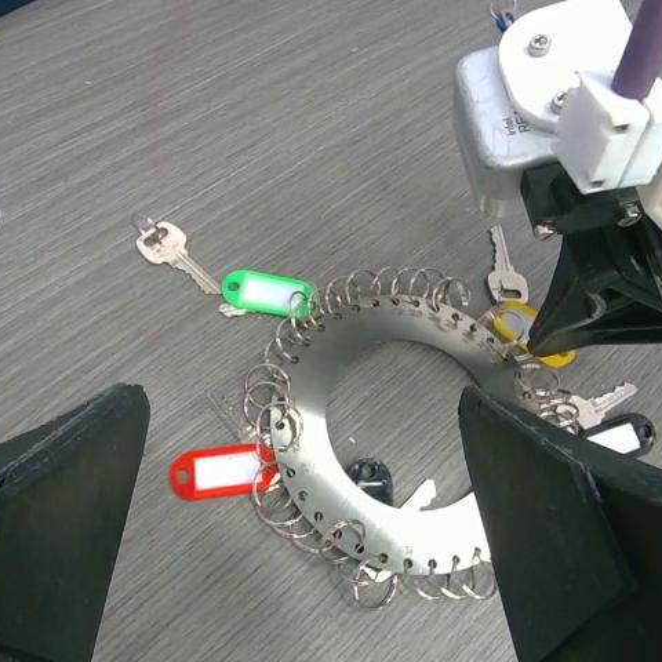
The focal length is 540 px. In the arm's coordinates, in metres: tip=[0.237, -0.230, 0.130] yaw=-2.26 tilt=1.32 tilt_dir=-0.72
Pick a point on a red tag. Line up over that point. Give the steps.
Red tag: pixel (224, 469)
Going straight down, the gripper lands at: (277, 476)
Offset right in the image ≈ -0.024 m
Offset up in the image ≈ 0.002 m
Image right, in the arm's axes = (cos(yaw), sin(yaw)) = (cos(-2.26), sin(-2.26)) = (-0.636, -0.772)
Image up, in the arm's axes = (-sin(yaw), cos(yaw)) = (0.772, -0.636)
Move = offset right × image right + offset up × image up = -0.024 × (-0.636, -0.772) + 0.002 × (0.772, -0.636) = (0.017, 0.017) m
Goal = tip + move = (0.237, -0.230) + (0.017, 0.017) = (0.254, -0.213) m
Distance to move = √(0.017² + 0.017²) = 0.024 m
Already lined up (within 0.02 m)? 0.024 ≥ 0.02, so no
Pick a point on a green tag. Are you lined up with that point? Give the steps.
Green tag: pixel (251, 290)
Going straight down, the gripper lands at: (277, 476)
Offset right in the image ≈ -0.015 m
Offset up in the image ≈ 0.091 m
Image right, in the arm's axes = (cos(yaw), sin(yaw)) = (cos(-2.26), sin(-2.26)) = (-0.636, -0.772)
Image up, in the arm's axes = (-sin(yaw), cos(yaw)) = (0.772, -0.636)
Move = offset right × image right + offset up × image up = -0.015 × (-0.636, -0.772) + 0.091 × (0.772, -0.636) = (0.080, -0.046) m
Goal = tip + move = (0.237, -0.230) + (0.080, -0.046) = (0.317, -0.276) m
Distance to move = √(0.080² + (-0.046)²) = 0.092 m
Lined up (within 0.02 m)? 0.092 ≥ 0.02, so no
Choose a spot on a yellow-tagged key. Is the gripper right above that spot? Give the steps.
Yellow-tagged key: pixel (522, 316)
Going straight down, the gripper lands at: (277, 476)
Offset right in the image ≈ 0.134 m
Offset up in the image ≈ 0.088 m
Image right, in the arm's axes = (cos(yaw), sin(yaw)) = (cos(-2.26), sin(-2.26)) = (-0.636, -0.772)
Image up, in the arm's axes = (-sin(yaw), cos(yaw)) = (0.772, -0.636)
Move = offset right × image right + offset up × image up = 0.134 × (-0.636, -0.772) + 0.088 × (0.772, -0.636) = (-0.017, -0.159) m
Goal = tip + move = (0.237, -0.230) + (-0.017, -0.159) = (0.220, -0.389) m
Distance to move = √((-0.017)² + (-0.159)²) = 0.160 m
Lined up (within 0.02 m)? 0.160 ≥ 0.02, so no
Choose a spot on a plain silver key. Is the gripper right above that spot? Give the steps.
Plain silver key: pixel (509, 286)
Going straight down, the gripper lands at: (277, 476)
Offset right in the image ≈ 0.130 m
Offset up in the image ≈ 0.107 m
Image right, in the arm's axes = (cos(yaw), sin(yaw)) = (cos(-2.26), sin(-2.26)) = (-0.636, -0.772)
Image up, in the arm's axes = (-sin(yaw), cos(yaw)) = (0.772, -0.636)
Move = offset right × image right + offset up × image up = 0.130 × (-0.636, -0.772) + 0.107 × (0.772, -0.636) = (0.000, -0.168) m
Goal = tip + move = (0.237, -0.230) + (0.000, -0.168) = (0.237, -0.398) m
Distance to move = √(0.000² + (-0.168)²) = 0.168 m
Lined up (within 0.02 m)? 0.168 ≥ 0.02, so no
